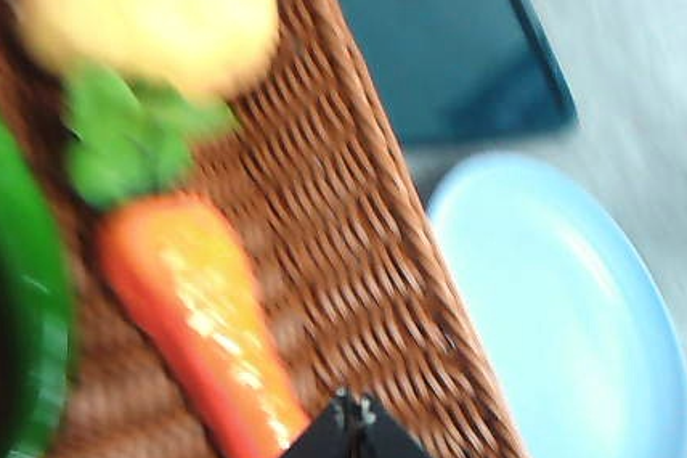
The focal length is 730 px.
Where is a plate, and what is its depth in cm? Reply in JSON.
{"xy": [560, 294], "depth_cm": 41.6}
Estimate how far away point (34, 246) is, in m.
0.207
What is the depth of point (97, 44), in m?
0.229
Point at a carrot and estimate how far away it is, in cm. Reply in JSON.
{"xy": [172, 254], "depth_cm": 22.3}
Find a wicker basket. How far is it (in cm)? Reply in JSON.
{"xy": [312, 182], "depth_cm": 28.5}
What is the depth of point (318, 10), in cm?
28.5
